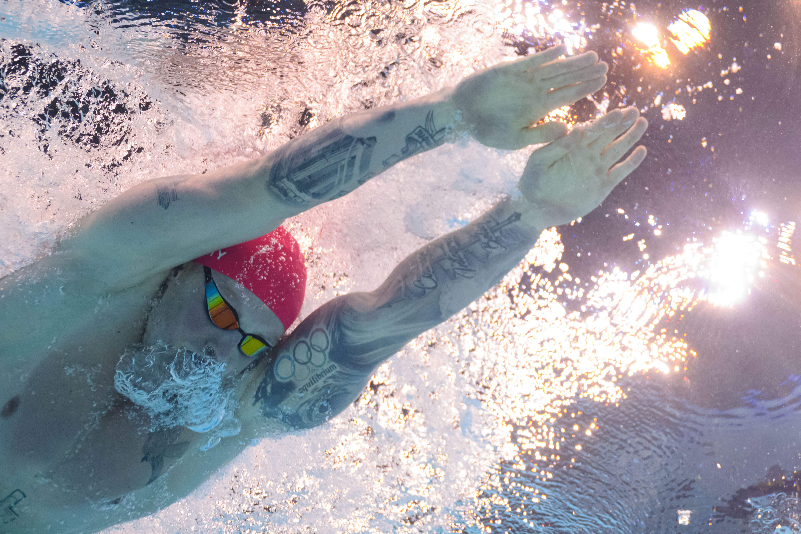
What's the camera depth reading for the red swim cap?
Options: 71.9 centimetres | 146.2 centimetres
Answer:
71.9 centimetres
